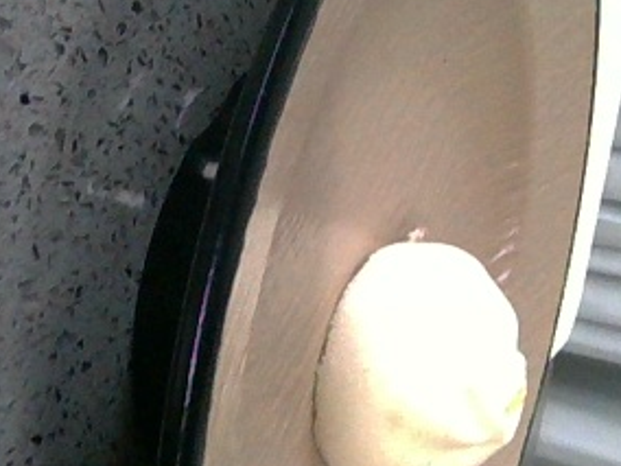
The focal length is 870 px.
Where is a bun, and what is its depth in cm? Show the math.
Pixel: (425, 359)
Edges: (325, 345), (523, 399)
Apparent size = √((523 − 325)² + (399 − 345)²) = 205 px
Real size ≈ 4.4 cm
Distance = focal length × real size / apparent size = 870 × 4.4 / 205 = 18.7 cm
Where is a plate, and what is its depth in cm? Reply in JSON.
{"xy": [434, 47], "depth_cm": 20.0}
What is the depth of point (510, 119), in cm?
24.2
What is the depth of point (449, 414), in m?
0.171
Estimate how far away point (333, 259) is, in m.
0.183
